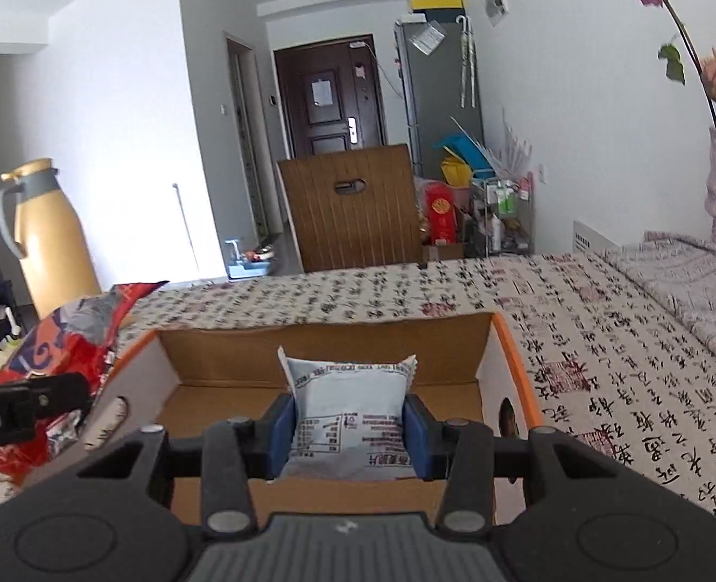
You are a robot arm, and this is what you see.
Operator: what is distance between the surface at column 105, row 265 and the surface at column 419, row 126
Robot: 106.9 in or so.
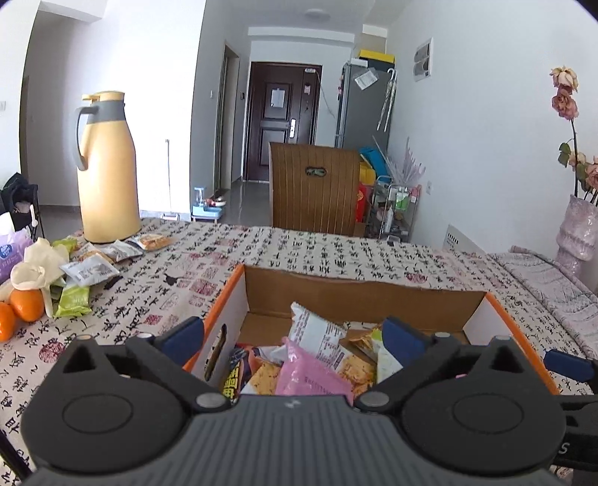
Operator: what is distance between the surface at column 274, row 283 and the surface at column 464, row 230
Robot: 52.5 in or so.
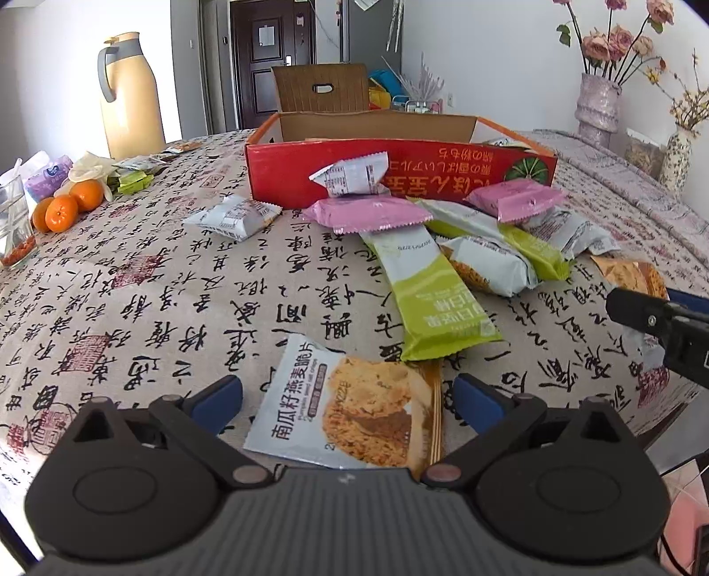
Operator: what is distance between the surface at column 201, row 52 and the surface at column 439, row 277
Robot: 149.6 in or so.
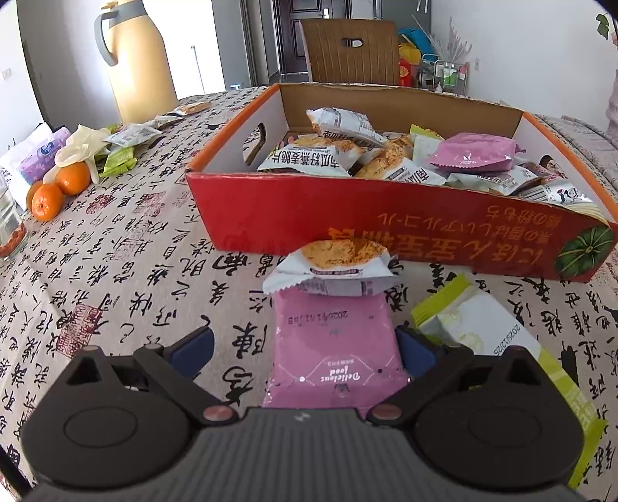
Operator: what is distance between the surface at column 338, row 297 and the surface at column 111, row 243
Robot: 8.7 in or so.
